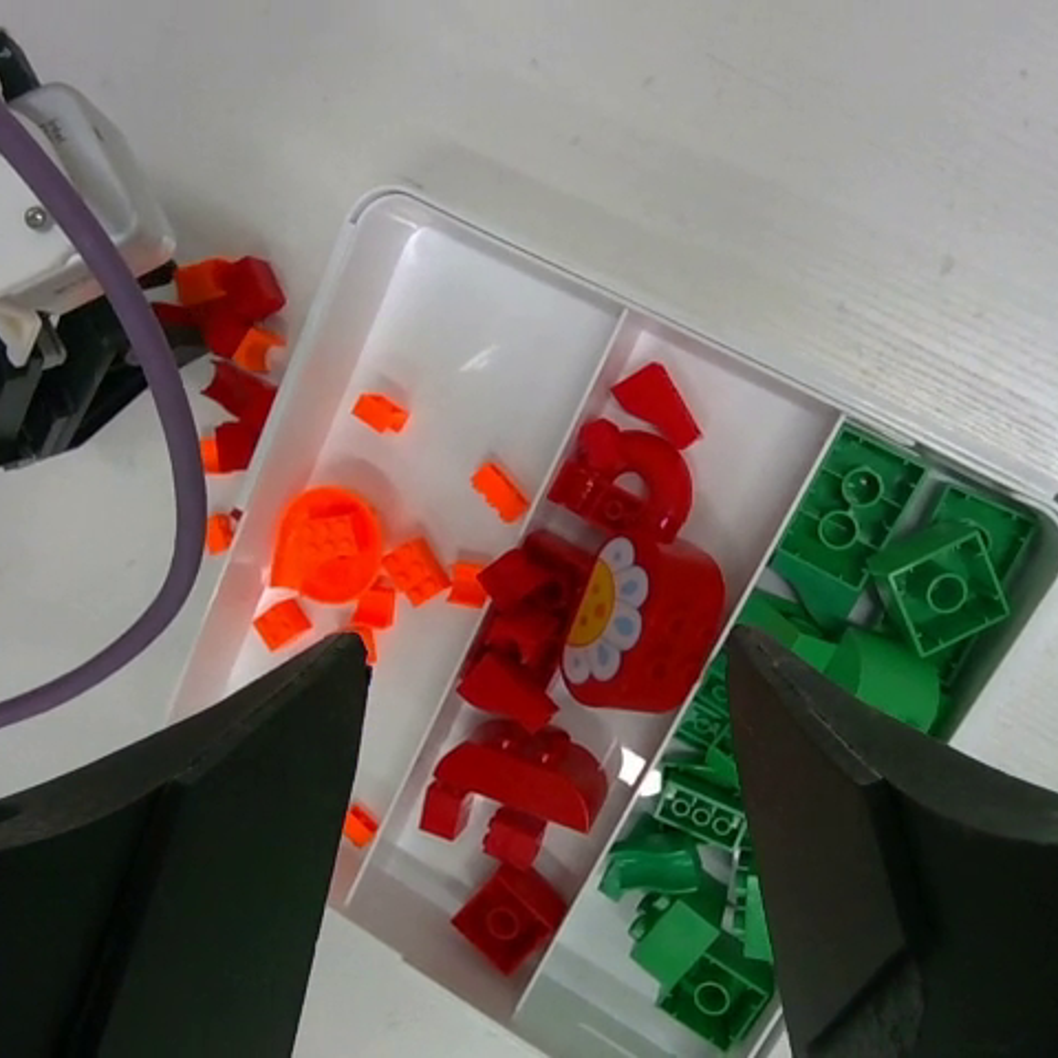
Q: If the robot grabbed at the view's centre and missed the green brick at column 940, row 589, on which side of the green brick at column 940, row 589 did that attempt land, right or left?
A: left
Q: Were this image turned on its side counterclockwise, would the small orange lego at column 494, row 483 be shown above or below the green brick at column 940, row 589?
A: below
